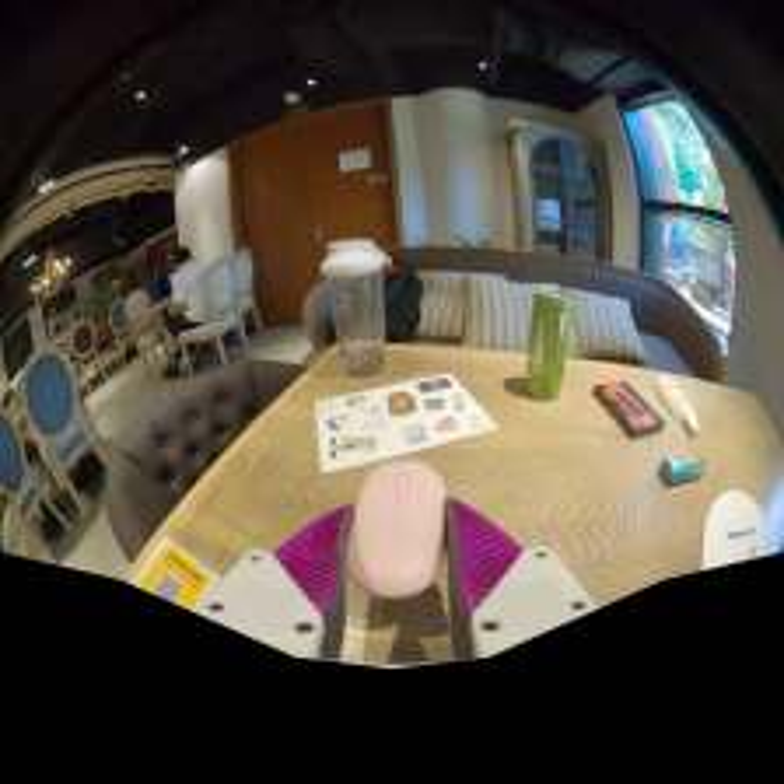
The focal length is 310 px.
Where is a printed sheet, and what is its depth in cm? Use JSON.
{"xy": [407, 418], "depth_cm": 40.1}
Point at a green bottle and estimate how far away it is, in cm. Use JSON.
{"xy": [547, 341], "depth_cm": 36.4}
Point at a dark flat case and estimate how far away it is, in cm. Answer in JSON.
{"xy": [628, 407], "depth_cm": 34.0}
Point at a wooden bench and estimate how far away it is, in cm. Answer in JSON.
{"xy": [561, 474], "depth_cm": 28.4}
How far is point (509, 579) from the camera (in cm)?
8.2
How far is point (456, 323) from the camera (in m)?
1.181
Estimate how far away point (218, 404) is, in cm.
67.4
